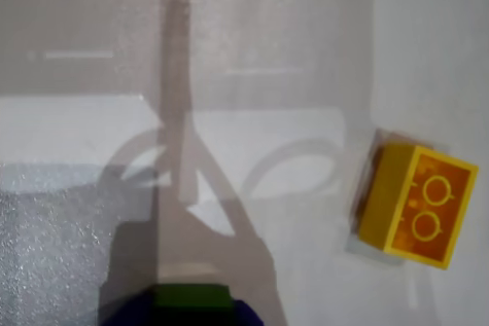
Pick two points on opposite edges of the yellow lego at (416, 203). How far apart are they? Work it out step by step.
Actual span: about 2.9 cm
Endpoints: (400, 256), (433, 152)
Span in pixels = sqrt((433 - 400)^2 + (256 - 152)^2) = 109 px
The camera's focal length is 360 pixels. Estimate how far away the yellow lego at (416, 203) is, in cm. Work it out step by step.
Depth = focal length * actual span / span in pixels = 360 * 2.9 / 109 = 9.6 cm
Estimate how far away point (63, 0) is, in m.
0.095
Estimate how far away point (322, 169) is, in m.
0.106
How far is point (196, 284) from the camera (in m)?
0.102
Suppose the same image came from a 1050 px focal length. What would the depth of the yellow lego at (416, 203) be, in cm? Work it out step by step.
Depth = focal length * actual span / span in pixels = 1050 * 2.9 / 109 = 27.9 cm
